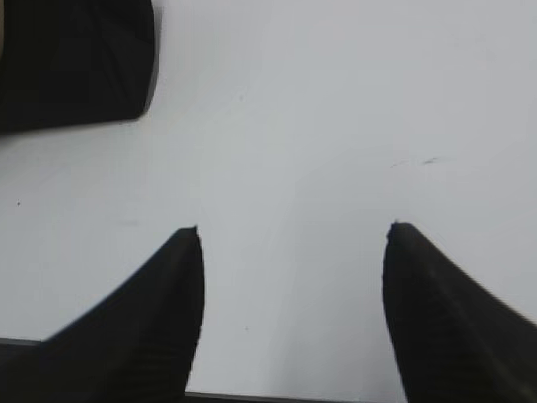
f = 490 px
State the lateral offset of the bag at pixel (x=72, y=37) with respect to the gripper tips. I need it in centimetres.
15.2 cm to the left or so.
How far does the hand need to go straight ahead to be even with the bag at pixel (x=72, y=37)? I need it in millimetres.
260 mm from the fingertips.
